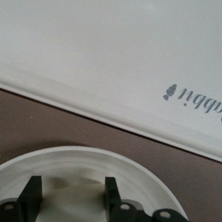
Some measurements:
Query: Estimate how far from the lens the small pale cream oblong bun @ (71, 209) is.
(A) 24.9cm
(B) 45.4cm
(C) 13.7cm
(D) 82.6cm
Result: (C) 13.7cm
Query: Need depth of the spot at (182, 38) from the camera.
(A) 4.3cm
(B) 9.3cm
(C) 1.9cm
(D) 20.5cm
Result: (D) 20.5cm
Query: Which lies at the greater depth: the spot at (98, 188) or the spot at (49, 15)?
(A) the spot at (98, 188)
(B) the spot at (49, 15)
Result: (B) the spot at (49, 15)
Query: If I'm looking through this camera, how far away is the spot at (99, 42)?
(A) 85.5cm
(B) 39.7cm
(C) 184.1cm
(D) 18.4cm
Result: (D) 18.4cm
